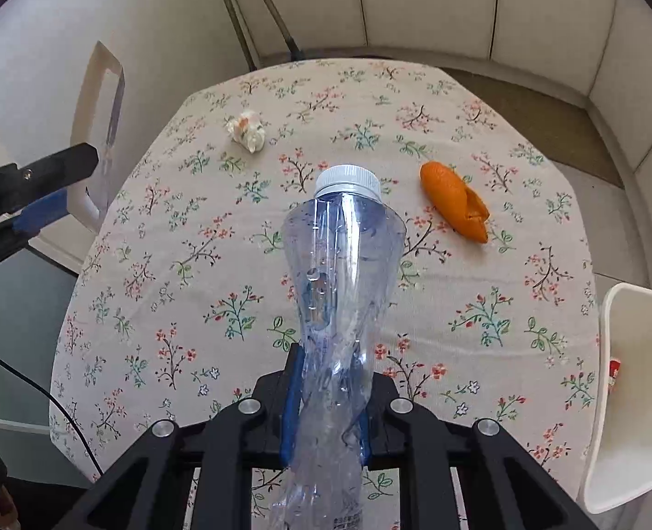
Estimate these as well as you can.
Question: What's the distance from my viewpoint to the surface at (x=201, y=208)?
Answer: In camera coordinates, the surface at (x=201, y=208) has a depth of 28.4 centimetres.

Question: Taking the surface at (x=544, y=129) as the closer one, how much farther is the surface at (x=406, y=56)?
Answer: The camera's distance to the surface at (x=406, y=56) is greater than its distance to the surface at (x=544, y=129) by 15.8 centimetres.

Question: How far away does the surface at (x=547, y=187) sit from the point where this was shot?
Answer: The z-distance from the camera to the surface at (x=547, y=187) is 22.2 centimetres.

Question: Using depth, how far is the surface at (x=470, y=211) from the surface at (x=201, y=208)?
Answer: The distance separating the surface at (x=470, y=211) and the surface at (x=201, y=208) is roughly 26.4 centimetres.

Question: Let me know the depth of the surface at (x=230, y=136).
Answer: The surface at (x=230, y=136) lies at roughly 31.6 centimetres from the camera.

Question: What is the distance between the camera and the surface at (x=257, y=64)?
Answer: The surface at (x=257, y=64) is at a depth of 83.4 centimetres.

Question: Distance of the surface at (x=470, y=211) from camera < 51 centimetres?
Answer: yes

